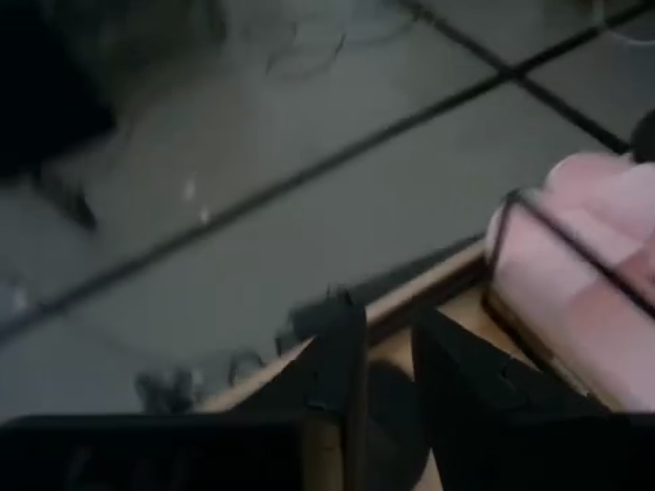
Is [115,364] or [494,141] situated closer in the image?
[115,364]

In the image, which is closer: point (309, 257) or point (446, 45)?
point (309, 257)

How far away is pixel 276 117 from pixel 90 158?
84.5 cm

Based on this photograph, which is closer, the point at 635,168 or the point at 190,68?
the point at 635,168

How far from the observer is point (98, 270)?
165.2 centimetres

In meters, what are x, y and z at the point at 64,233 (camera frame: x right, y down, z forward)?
(-1.034, -0.045, 1.785)

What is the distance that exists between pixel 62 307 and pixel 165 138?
843 millimetres

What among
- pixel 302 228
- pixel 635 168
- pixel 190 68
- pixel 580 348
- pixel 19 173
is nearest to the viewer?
pixel 580 348

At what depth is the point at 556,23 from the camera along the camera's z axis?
6.806 ft

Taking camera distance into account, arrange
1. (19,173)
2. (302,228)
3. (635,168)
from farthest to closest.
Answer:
(19,173)
(302,228)
(635,168)

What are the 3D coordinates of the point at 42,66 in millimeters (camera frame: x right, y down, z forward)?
(-1118, -707, 1788)

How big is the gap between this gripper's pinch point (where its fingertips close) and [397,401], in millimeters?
304

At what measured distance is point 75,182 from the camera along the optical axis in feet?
6.36

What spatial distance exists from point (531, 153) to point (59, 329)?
1.82 meters

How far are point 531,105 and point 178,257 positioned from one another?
1.54 meters

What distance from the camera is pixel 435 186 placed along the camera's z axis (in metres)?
1.64

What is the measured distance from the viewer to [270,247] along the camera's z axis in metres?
1.59

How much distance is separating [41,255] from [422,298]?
5.775 ft

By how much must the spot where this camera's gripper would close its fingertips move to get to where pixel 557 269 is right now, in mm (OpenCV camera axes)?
(175, 0, 246)

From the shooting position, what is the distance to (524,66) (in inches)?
76.44

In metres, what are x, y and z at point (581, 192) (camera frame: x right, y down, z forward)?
(0.236, -0.049, 0.397)

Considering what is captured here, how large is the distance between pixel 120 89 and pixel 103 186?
0.66 meters

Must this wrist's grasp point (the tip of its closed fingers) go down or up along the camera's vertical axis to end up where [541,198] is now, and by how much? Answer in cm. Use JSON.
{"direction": "up", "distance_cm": 6.5}

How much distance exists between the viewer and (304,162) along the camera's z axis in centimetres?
179.9

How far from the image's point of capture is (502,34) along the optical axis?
6.841 ft

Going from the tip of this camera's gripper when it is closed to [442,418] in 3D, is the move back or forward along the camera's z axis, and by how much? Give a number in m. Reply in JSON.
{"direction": "back", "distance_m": 0.028}

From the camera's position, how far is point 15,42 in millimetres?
1697
